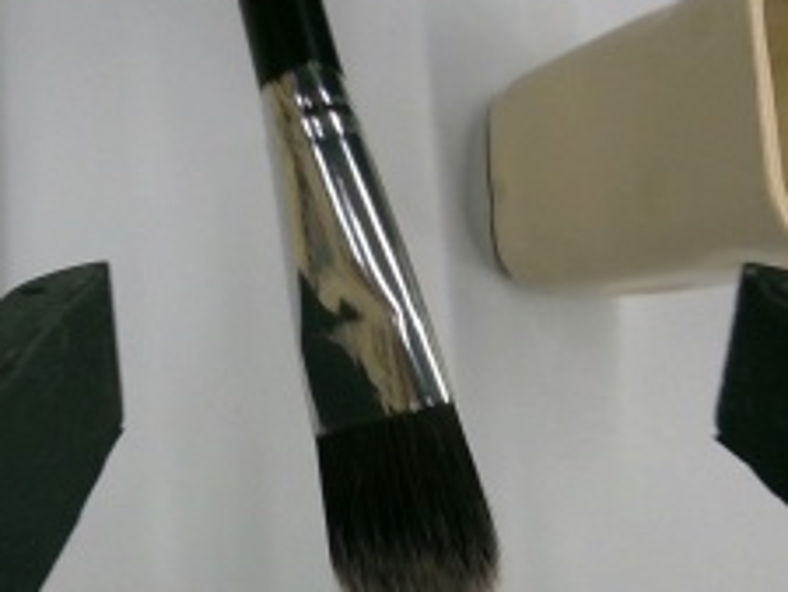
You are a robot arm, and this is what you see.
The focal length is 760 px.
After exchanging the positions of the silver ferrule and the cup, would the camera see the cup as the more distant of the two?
no
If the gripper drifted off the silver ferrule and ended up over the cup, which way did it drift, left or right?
right
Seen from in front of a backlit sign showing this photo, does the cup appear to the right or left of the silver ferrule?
right
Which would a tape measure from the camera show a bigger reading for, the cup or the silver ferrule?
the cup
